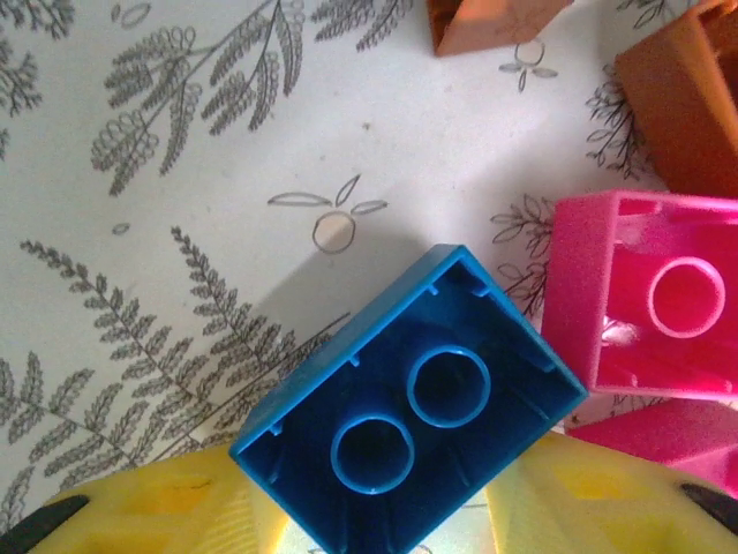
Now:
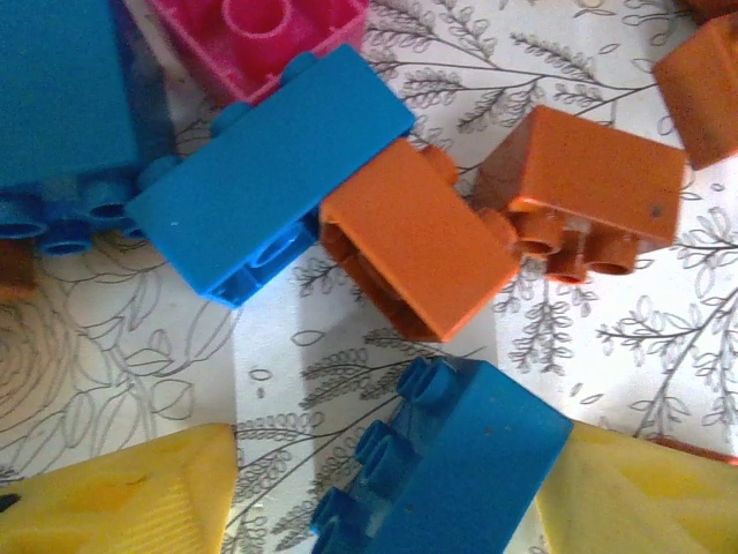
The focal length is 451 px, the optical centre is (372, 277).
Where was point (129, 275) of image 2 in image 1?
out of view
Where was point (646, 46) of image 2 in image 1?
out of view
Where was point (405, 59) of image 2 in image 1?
out of view
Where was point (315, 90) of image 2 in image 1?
out of view
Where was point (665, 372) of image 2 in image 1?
out of view
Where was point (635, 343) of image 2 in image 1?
out of view
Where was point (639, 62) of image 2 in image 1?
out of view
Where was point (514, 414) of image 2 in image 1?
moved
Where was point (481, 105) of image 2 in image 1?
out of view
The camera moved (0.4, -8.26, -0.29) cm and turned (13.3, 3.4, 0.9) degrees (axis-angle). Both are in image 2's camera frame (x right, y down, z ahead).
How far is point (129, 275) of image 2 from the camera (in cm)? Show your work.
Same point in image 1: out of view, so can't triangulate
Depth by eye: about 9.9 cm
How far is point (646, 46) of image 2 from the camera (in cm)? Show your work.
Same point in image 1: out of view, so can't triangulate
Depth by eye: about 12.4 cm
